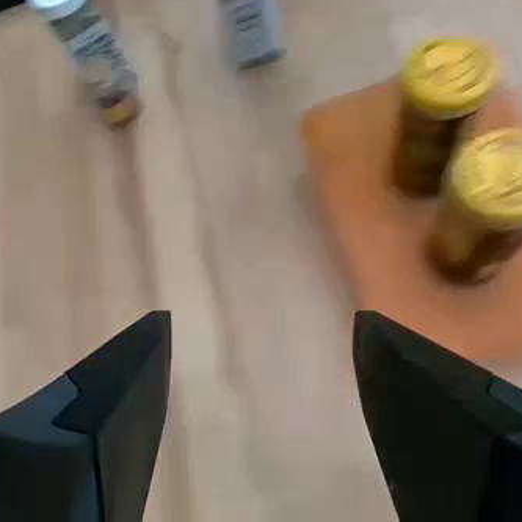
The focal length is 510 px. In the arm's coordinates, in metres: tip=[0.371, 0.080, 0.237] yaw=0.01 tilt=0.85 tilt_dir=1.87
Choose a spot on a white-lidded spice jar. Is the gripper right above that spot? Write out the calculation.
White-lidded spice jar: at (259, 27)
Spot straight below the gripper: (353, 431)
Error right in the picture ≈ -0.036 m
Error up in the picture ≈ 0.304 m
Picture right, in the arm's axes = (cos(yaw), sin(yaw)) = (cos(0.01), sin(0.01)) = (1.000, 0.010)
Picture up, in the arm's axes = (-sin(yaw), cos(yaw)) = (-0.010, 1.000)
Move = error right × picture right + error up × picture up = -0.036 × (1.000, 0.010) + 0.304 × (-0.010, 1.000) = (-0.039, 0.304) m
Goal = tip + move = (0.371, 0.080) + (-0.039, 0.304) = (0.332, 0.384) m
Length of the move = √((-0.039)² + 0.304²) = 0.306 m
Lined up (within 0.02 m)? 0.306 ≥ 0.02, so no
